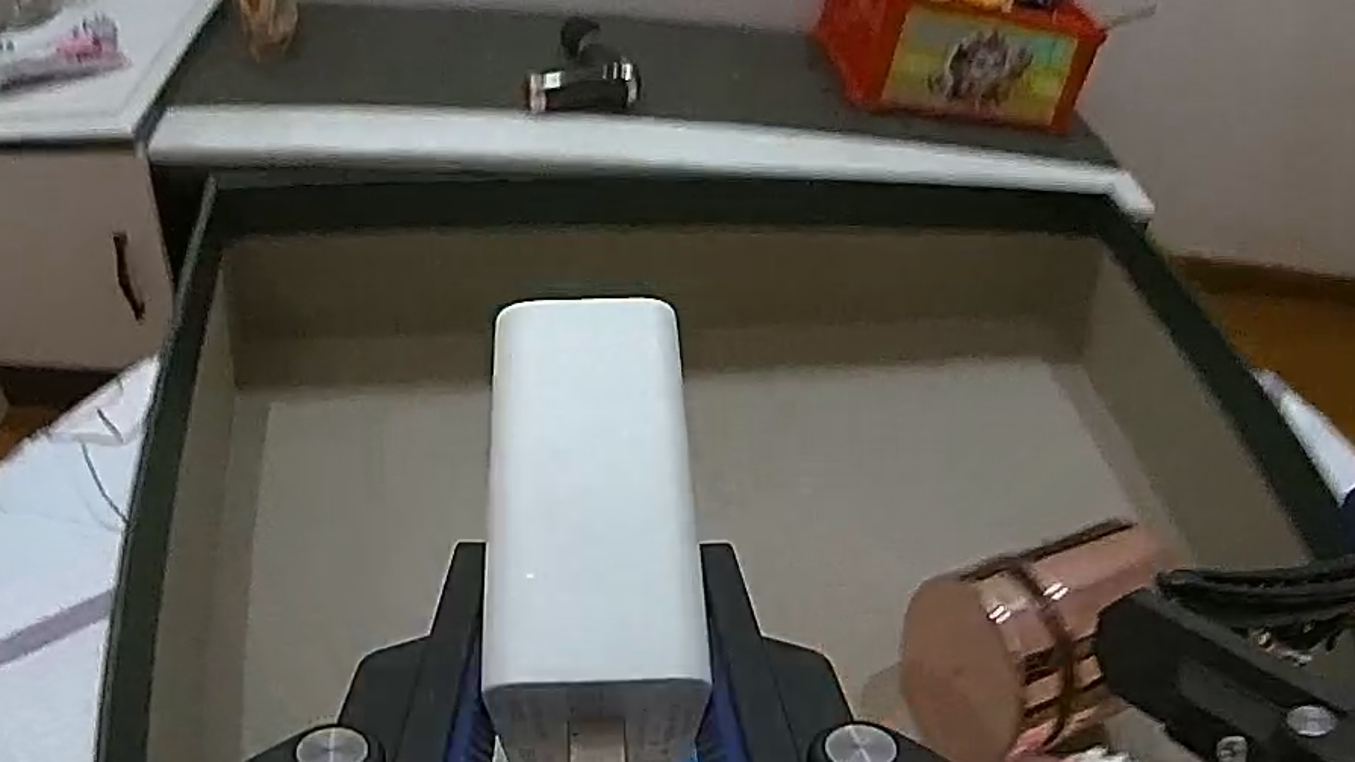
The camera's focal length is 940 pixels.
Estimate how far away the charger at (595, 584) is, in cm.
9.5
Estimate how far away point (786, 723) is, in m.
0.081
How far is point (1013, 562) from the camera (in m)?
0.177
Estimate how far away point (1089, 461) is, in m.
0.258
